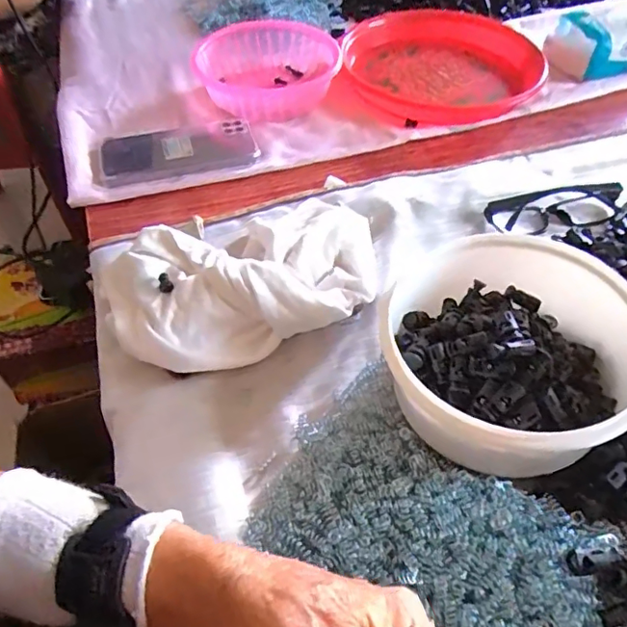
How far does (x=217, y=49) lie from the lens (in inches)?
33.84

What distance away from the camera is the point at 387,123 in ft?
2.19

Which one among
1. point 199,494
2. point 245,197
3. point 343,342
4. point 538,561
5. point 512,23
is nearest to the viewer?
point 538,561

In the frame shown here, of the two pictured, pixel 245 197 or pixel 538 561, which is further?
pixel 245 197

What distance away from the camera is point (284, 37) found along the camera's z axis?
0.85 m

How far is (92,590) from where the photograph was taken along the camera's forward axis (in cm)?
25.7

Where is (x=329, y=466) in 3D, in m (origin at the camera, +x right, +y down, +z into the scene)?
(0.011, 0.101, 0.349)

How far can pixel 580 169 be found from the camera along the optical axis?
0.58 m

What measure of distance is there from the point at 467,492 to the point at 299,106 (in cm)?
55.5

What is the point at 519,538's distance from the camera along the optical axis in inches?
11.92

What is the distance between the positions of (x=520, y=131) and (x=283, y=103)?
0.30m

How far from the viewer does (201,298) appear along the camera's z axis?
0.41 m

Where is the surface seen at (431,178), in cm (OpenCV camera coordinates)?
(12.5, -14.4, 57.2)

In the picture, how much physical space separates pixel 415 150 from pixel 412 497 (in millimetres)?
436

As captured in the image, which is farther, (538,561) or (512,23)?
(512,23)

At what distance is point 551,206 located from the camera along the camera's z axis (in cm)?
54.2

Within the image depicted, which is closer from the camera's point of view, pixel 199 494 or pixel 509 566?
pixel 509 566

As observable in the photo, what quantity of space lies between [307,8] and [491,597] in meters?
0.98

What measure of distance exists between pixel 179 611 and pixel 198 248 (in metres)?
0.28

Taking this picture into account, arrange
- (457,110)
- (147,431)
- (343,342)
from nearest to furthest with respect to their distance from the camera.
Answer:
(147,431) → (343,342) → (457,110)

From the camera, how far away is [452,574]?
29.6cm

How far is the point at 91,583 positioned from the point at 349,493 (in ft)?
0.50

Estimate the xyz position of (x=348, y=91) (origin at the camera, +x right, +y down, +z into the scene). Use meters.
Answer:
(0.044, -0.284, 0.690)
